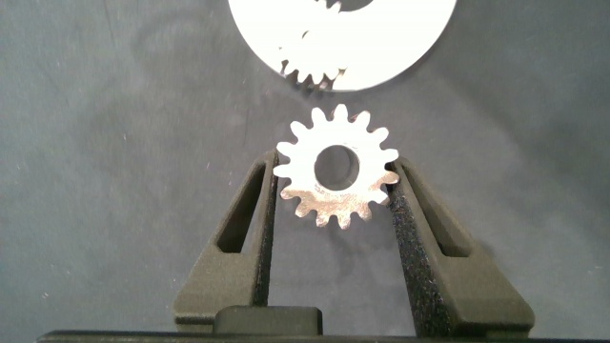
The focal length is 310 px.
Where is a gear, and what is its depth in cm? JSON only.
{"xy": [341, 132], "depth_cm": 10.1}
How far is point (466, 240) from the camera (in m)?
0.079
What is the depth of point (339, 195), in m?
0.103
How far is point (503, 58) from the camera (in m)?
0.190
